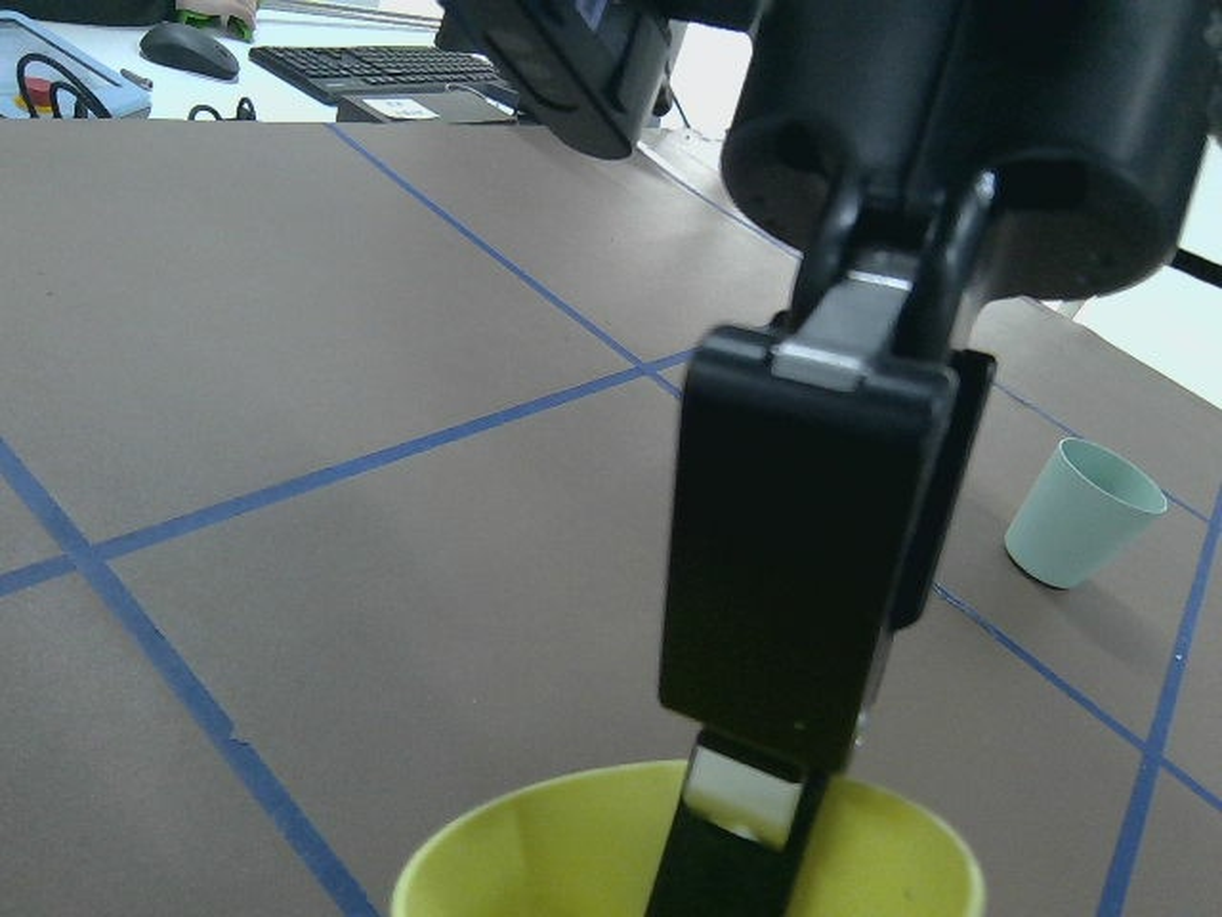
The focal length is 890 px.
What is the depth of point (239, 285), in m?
0.549
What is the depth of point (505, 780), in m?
0.347
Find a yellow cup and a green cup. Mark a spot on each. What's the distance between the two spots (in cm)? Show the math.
Yellow cup: at (566, 845), depth ≈ 16.0 cm
Green cup: at (1093, 501), depth ≈ 56.9 cm
Offset in the image plane ≈ 32.1 cm
Depth offset = 56.9 - 16.0 = 40.9 cm
Straight-line distance = √(offset in the image plane² + depth offset²) = √(32.1² + 40.9²) = 52.0 cm
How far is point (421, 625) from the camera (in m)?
0.392
